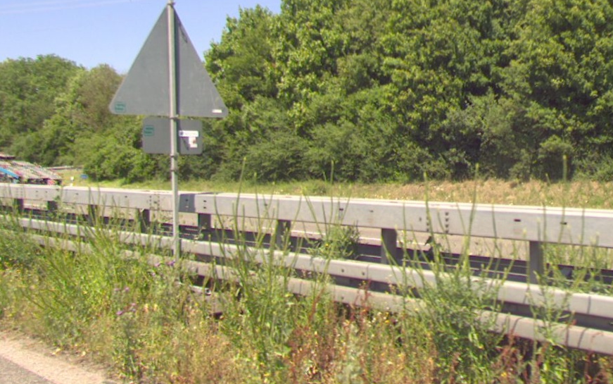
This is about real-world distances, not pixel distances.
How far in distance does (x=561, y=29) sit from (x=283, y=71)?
18.7 metres

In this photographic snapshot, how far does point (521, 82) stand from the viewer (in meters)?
29.2

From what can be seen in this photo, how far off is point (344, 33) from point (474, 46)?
1131cm

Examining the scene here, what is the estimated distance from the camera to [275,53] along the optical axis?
142 ft

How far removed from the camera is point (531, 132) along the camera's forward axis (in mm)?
29830

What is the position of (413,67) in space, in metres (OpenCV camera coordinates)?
(5.34, -6.06, 34.55)

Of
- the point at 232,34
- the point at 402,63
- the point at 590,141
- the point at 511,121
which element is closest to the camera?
the point at 590,141

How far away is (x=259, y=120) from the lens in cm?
4524

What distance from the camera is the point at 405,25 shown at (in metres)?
35.2

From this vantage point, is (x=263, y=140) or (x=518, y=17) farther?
(x=263, y=140)

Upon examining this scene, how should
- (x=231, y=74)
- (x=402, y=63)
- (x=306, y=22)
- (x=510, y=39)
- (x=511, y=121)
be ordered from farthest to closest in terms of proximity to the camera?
(x=231, y=74) > (x=306, y=22) > (x=402, y=63) > (x=510, y=39) > (x=511, y=121)

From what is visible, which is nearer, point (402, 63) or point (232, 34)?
point (402, 63)

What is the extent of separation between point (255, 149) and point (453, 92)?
15586 millimetres

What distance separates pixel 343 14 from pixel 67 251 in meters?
34.8

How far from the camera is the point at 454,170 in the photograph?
33.7 metres

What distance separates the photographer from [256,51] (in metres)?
48.8

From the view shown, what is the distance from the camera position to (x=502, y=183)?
1229 inches

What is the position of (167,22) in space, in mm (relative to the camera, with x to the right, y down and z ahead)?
(-1282, -1558, 6859)

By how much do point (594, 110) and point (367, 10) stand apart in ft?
56.8

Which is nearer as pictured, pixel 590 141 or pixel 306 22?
pixel 590 141

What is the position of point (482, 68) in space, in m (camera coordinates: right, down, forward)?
(8.44, -5.76, 32.71)

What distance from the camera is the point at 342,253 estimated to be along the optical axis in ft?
41.9

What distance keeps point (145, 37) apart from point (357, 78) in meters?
32.8
